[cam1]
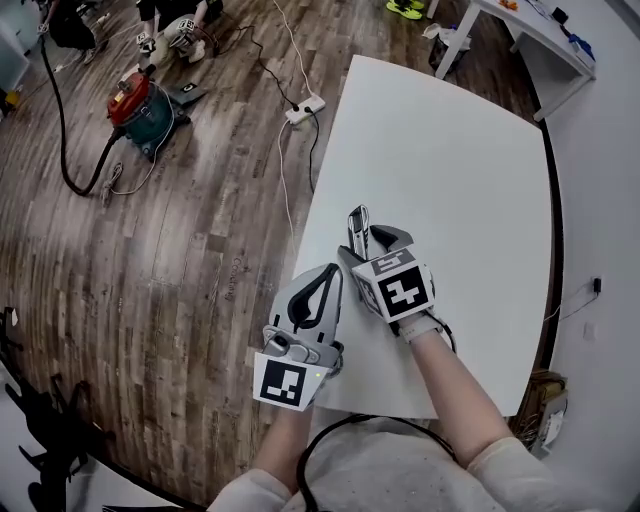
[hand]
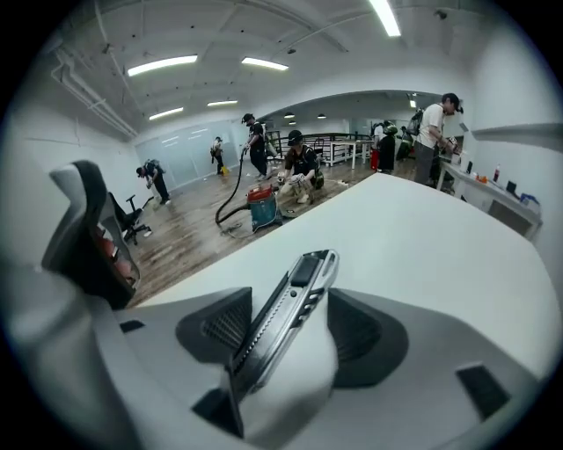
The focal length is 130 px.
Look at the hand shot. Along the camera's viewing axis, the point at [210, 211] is 223 cm out.
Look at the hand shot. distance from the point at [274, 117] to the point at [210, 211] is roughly 489 cm
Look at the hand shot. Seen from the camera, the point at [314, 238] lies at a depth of 20 cm.
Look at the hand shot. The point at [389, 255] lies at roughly 15 cm from the camera.
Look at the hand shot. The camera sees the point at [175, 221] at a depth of 210 cm.
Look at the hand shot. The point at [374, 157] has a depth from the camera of 319 cm.
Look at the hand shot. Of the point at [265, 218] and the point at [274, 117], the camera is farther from the point at [274, 117].
